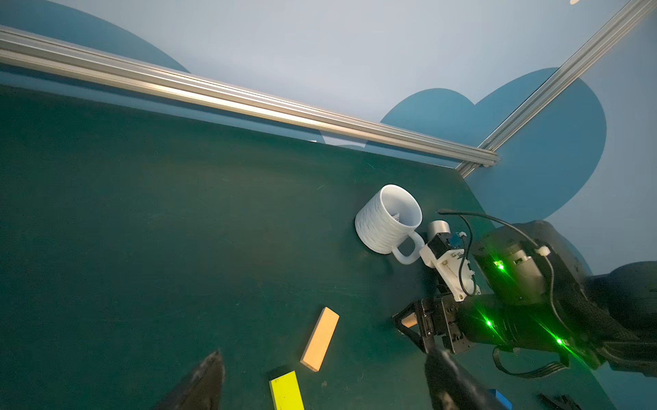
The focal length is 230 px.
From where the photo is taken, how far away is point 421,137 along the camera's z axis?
0.593 meters

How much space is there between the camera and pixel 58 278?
9.73 inches

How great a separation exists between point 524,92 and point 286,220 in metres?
0.702

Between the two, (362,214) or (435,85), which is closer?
(362,214)

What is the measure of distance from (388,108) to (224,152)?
38.4 cm

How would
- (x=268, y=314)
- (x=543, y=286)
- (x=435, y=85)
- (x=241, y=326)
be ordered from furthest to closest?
(x=435, y=85)
(x=268, y=314)
(x=241, y=326)
(x=543, y=286)

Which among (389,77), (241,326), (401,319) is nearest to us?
(241,326)

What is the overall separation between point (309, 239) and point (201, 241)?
0.167m

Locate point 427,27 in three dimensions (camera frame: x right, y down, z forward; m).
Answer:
(0.192, -0.345, 0.427)

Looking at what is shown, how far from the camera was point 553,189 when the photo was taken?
0.597m

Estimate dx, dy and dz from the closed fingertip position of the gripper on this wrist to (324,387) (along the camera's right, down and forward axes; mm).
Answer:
(1, 142, 201)

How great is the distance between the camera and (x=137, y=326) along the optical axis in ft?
0.828

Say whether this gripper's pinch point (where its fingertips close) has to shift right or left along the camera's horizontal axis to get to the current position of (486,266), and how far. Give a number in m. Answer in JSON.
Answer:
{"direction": "right", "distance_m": 0.168}

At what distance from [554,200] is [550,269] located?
573 mm

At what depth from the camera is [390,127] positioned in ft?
1.797

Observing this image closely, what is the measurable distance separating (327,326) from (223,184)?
27.1 centimetres

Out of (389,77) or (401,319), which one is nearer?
(401,319)

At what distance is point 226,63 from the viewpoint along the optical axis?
39.6 cm

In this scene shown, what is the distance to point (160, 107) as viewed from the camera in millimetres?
407

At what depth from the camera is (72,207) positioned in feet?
0.941

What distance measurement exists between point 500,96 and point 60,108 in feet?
2.959

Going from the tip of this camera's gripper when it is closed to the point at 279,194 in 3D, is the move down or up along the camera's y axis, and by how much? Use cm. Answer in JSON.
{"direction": "up", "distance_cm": 10.4}

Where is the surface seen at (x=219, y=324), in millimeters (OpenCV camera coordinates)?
(-129, 114, 284)

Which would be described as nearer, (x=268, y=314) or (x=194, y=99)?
(x=268, y=314)

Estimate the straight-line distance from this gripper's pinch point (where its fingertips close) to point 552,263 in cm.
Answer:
22.7

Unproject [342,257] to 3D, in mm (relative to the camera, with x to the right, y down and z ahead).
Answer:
(31, 53, 407)

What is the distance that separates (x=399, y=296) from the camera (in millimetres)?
412
